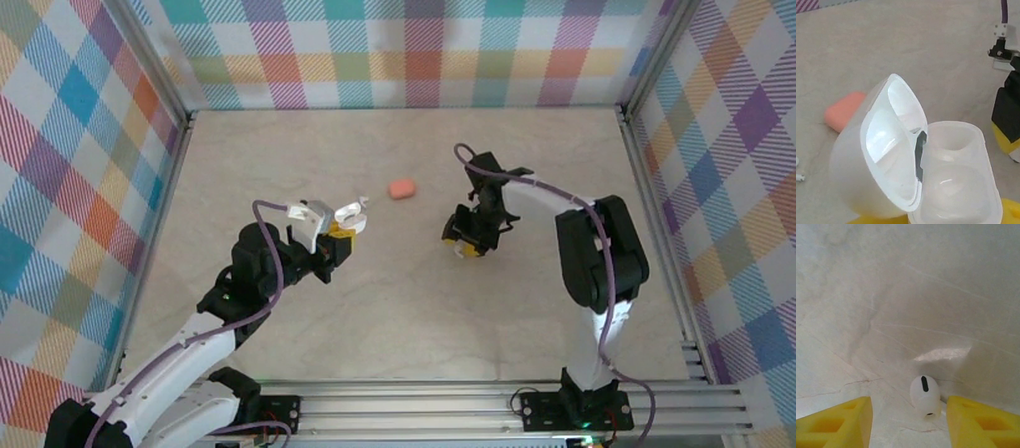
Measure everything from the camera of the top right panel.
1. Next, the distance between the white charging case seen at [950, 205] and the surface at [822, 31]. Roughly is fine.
507 mm
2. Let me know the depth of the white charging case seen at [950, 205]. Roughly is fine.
71 mm
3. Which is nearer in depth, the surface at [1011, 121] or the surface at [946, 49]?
The surface at [1011, 121]
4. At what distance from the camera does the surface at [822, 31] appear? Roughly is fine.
532 mm
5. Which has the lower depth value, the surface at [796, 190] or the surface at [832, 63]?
The surface at [796, 190]
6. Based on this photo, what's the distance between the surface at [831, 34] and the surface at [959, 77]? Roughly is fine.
220 mm
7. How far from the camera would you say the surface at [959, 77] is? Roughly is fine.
469 mm
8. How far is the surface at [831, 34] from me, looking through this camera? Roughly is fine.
528 mm
